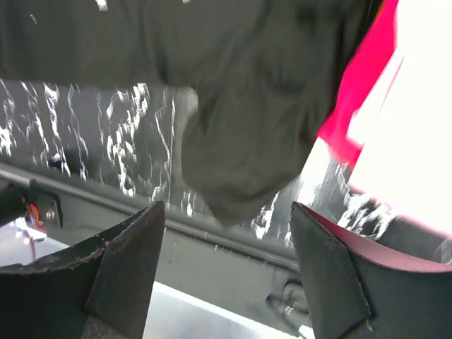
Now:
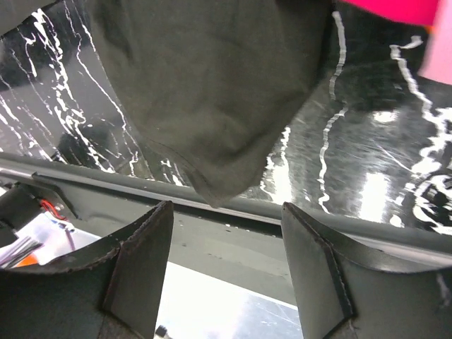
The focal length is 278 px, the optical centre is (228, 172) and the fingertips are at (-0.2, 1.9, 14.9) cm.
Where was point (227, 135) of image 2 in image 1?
[247, 186]
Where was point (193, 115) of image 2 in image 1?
[232, 170]
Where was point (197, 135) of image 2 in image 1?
[227, 181]
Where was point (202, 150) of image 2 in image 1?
[227, 191]
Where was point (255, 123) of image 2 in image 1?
[265, 184]
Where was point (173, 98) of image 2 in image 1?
[223, 158]
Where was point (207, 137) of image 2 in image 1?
[233, 184]
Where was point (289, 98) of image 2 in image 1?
[287, 176]
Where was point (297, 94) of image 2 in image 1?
[291, 176]
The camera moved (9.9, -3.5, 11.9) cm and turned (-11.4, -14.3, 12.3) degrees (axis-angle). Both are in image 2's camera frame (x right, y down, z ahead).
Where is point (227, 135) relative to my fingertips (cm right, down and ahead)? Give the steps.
Same point in image 1: (247, 186)
Lens distortion: small
Without the rotation = (247, 186) rotated by (11.4, 14.3, -12.3) degrees = (316, 117)
Shift in x = 316 - 227 = 89 px
Pixels from centre = 316 - 228 = 88 px
Depth = (focal length · move right - pixels from centre · move ahead) / shift = (278 · 9.9 - 88 · 11.9) / 89 = (2752.2 - 1047.2) / 89 = 1705 / 89 = 19.2 cm
Right of the camera = (x - centre x) · depth / focal length = (227 - 228) · 19.2 / 278 = -0.1 cm
Down from the camera = (y - centre y) · depth / focal length = (135 - 172) · 19.2 / 278 = -2.6 cm
From the fingertips = (right, down, depth) - fingertips = (-0.1, -2.6, 19.2) - (-0.2, 1.9, 14.9) = (0.1, -4.5, 4.3) cm
If I closed now, would that point be between the fingertips? no
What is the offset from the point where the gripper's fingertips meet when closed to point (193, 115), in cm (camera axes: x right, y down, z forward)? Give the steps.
Same point in image 1: (232, 170)
Lens distortion: small
Without the rotation = (232, 170) rotated by (11.4, 14.3, -12.3) degrees = (297, 104)
Shift in x = 297 - 193 = 104 px
Pixels from centre = 297 - 228 = 69 px
Depth = (focal length · move right - pixels from centre · move ahead) / shift = (278 · 9.9 - 69 · 11.9) / 104 = (2752.2 - 821.1) / 104 = 1931.1 / 104 = 18.6 cm
Right of the camera = (x - centre x) · depth / focal length = (193 - 228) · 18.6 / 278 = -2.3 cm
Down from the camera = (y - centre y) · depth / focal length = (115 - 172) · 18.6 / 278 = -3.8 cm
From the fingertips = (right, down, depth) - fingertips = (-2.3, -3.8, 18.6) - (-0.2, 1.9, 14.9) = (-2.1, -5.7, 3.7) cm
If I closed now, would that point be between the fingertips? no
